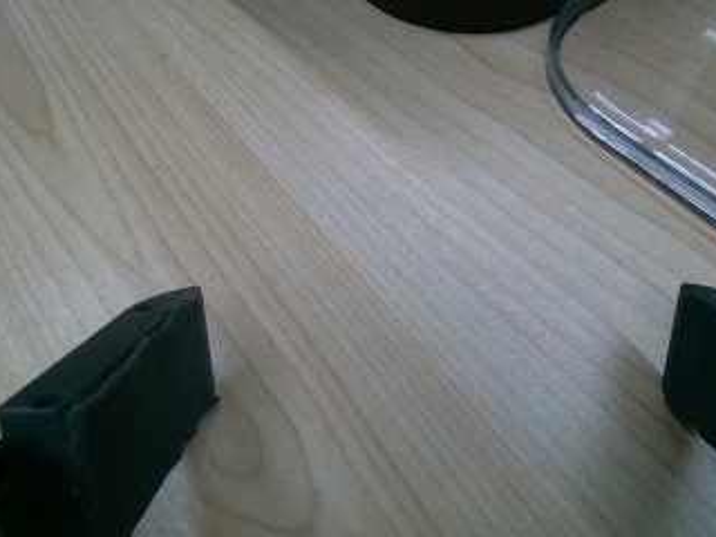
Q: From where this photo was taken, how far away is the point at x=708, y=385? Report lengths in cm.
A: about 7.0 cm
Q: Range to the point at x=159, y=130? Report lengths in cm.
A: about 13.3 cm
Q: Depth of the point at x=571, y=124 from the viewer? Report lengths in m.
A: about 0.125 m
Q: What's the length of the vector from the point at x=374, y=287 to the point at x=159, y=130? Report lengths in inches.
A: about 2.9 in
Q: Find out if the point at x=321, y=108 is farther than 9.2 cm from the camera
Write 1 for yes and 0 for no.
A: 1
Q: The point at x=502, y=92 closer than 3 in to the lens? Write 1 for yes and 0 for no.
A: 0
